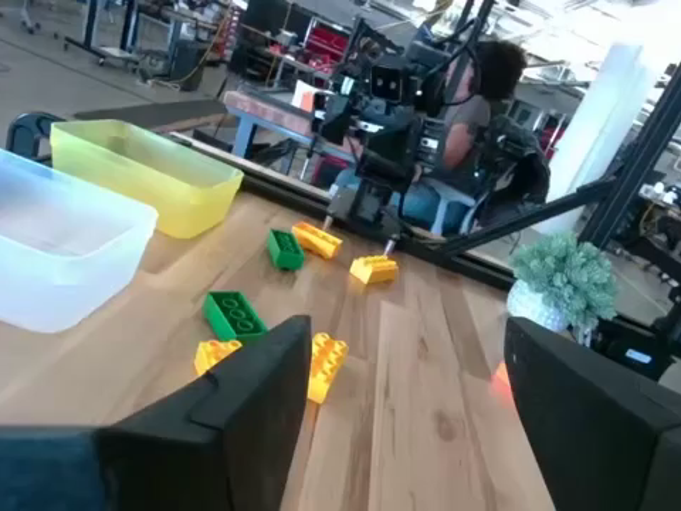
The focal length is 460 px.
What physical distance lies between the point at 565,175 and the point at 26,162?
376.6 centimetres

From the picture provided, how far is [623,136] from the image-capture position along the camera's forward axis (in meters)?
3.323

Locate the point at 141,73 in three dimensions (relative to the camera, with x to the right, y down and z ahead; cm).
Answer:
(-173.6, -159.7, 415.4)

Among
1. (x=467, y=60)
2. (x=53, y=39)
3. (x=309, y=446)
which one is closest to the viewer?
(x=309, y=446)

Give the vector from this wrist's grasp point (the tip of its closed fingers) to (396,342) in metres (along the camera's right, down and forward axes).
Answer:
(0.043, 0.074, 0.382)

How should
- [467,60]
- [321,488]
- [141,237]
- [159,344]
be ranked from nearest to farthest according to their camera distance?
[321,488] → [159,344] → [141,237] → [467,60]

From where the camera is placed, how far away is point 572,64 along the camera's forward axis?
3585 millimetres

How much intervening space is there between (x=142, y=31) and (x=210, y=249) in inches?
175.29

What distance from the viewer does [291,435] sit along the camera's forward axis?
8.8 centimetres

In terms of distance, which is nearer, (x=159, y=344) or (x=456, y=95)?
(x=159, y=344)

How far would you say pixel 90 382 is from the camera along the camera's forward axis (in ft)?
1.005

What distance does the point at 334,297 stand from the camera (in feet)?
1.759

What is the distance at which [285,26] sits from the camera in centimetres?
376.3

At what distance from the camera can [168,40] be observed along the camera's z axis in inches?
163.04

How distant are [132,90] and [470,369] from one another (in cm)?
430.5

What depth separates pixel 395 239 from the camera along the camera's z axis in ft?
2.454

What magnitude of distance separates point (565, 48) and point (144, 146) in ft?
12.826

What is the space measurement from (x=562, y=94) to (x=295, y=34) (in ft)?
7.294

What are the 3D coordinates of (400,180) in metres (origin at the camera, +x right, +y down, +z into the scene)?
(0.091, -0.111, 0.685)

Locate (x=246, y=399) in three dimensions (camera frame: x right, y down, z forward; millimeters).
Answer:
(-13, 21, 66)

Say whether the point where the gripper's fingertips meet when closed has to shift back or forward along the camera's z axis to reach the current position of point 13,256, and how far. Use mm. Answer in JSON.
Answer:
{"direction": "forward", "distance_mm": 194}

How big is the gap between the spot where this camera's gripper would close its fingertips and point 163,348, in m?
0.297

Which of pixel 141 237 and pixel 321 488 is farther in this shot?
pixel 141 237

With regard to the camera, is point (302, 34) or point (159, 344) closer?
point (159, 344)

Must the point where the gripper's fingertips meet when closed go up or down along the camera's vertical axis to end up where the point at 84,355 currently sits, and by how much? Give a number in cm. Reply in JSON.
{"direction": "down", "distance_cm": 4.9}

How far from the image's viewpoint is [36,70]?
3.585 metres

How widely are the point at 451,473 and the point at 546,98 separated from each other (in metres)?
3.954
